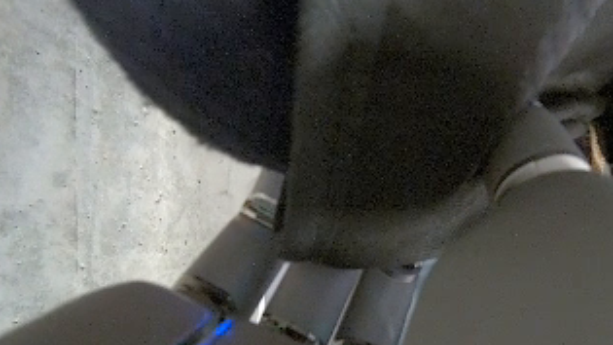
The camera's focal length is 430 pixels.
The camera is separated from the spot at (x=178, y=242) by 50.4 cm.
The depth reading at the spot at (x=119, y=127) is 44.5 cm.
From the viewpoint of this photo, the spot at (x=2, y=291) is 35.2 cm away.
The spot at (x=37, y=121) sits 38.2 cm from the camera.
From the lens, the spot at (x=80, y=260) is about 40.4 cm away.
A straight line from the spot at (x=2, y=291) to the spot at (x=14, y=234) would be 3.6 cm long.
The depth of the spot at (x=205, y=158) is 54.9 cm.
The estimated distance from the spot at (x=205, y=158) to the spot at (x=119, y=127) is 11.6 cm.
